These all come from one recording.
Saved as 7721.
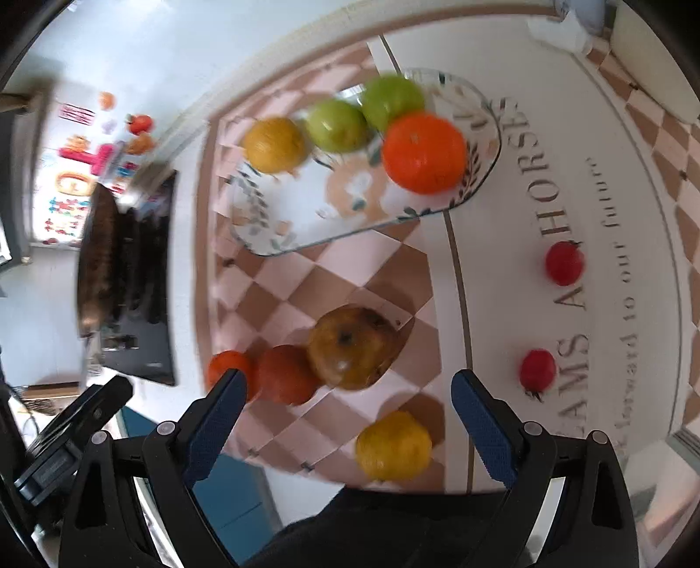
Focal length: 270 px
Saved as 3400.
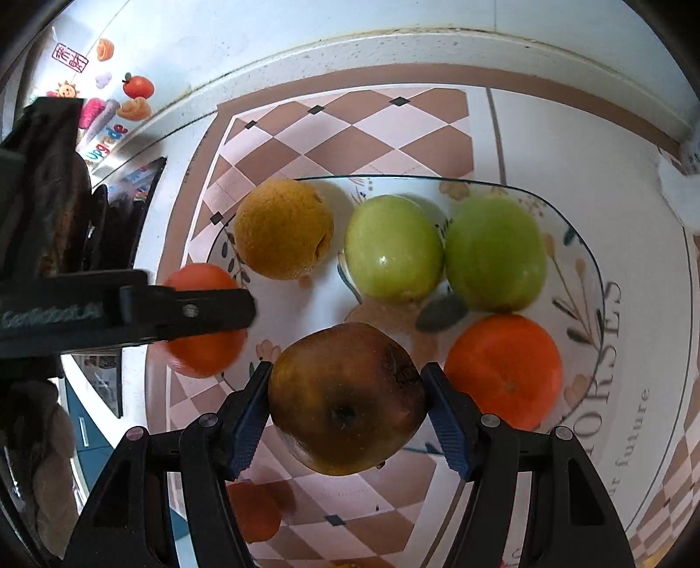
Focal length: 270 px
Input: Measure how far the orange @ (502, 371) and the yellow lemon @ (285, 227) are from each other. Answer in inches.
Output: As the crow flies, the orange @ (502, 371) to the yellow lemon @ (285, 227) is 4.9 in.
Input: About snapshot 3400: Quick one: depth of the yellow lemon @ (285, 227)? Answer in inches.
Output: The estimated depth of the yellow lemon @ (285, 227) from the camera is 5.3 in.
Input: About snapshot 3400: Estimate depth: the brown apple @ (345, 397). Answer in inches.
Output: The brown apple @ (345, 397) has a depth from the camera of 3.1 in.
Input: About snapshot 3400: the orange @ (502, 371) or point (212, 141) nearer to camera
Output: Looking at the orange @ (502, 371) and point (212, 141), the camera sits closer to the orange @ (502, 371).
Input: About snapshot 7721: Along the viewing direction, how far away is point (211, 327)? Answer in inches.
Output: Point (211, 327) lies at roughly 12.6 in from the camera.
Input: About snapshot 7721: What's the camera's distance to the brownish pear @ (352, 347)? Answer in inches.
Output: Relative to the camera, the brownish pear @ (352, 347) sits at a depth of 6.5 in.
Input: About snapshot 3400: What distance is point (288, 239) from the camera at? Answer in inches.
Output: The distance from the camera to point (288, 239) is 5.3 in.
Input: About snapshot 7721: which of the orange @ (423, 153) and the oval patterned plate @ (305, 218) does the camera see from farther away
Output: Given the orange @ (423, 153) and the oval patterned plate @ (305, 218), the farther one from the lens is the oval patterned plate.
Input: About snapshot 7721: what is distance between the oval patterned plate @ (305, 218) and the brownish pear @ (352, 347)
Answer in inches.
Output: A string stretched from the oval patterned plate @ (305, 218) to the brownish pear @ (352, 347) would measure 5.6 in.
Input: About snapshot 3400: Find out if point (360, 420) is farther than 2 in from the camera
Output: Yep.
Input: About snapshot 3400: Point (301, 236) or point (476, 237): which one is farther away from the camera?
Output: Of the pair point (301, 236) and point (476, 237), the one farther out is point (301, 236).
